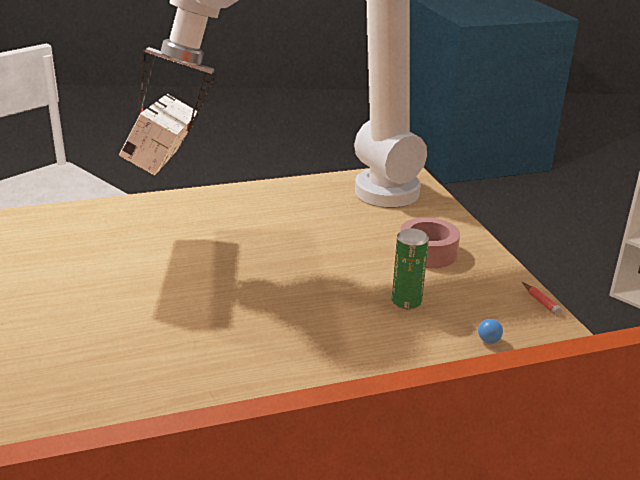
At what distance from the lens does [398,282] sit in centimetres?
135.3

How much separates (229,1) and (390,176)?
0.528 meters

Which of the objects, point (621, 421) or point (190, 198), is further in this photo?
point (190, 198)

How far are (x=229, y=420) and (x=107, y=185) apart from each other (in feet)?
6.674

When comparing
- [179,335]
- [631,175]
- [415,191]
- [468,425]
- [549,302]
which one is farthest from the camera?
[631,175]

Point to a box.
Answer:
[157,134]

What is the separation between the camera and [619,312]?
2.768 m

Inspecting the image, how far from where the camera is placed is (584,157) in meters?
3.941

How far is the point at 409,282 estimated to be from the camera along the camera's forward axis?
134.3 centimetres

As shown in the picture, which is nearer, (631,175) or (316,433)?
(316,433)

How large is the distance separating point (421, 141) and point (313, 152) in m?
2.263

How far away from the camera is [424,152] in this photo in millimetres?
1685

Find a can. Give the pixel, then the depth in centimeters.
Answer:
[409, 268], 133.0 centimeters

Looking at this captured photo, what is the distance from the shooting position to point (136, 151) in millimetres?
1319

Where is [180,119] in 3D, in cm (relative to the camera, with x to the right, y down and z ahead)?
(-24.4, -21.1, 139.9)

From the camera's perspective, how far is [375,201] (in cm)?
170.1

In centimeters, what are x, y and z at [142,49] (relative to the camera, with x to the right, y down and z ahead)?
(-101.7, -109.2, 458.1)

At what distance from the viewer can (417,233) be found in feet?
4.374

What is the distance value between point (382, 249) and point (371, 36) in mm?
415
